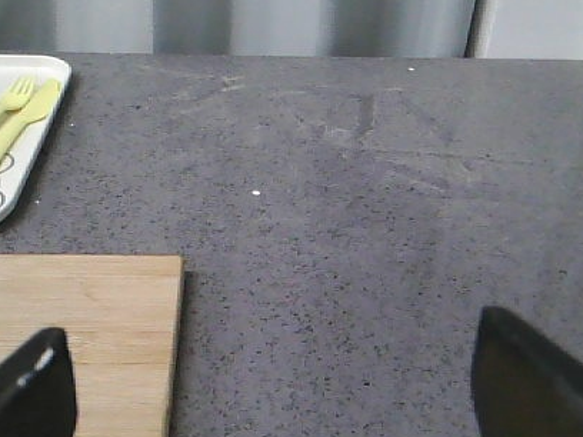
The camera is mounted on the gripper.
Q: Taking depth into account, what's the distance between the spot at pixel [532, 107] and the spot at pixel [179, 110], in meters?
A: 0.315 meters
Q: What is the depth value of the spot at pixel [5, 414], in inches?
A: 3.5 inches
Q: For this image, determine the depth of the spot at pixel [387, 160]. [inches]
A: 21.8 inches
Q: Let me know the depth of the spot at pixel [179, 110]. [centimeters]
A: 60.1 centimeters
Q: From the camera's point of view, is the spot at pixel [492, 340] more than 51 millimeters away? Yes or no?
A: yes
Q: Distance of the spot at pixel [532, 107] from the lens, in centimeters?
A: 63.8 centimeters
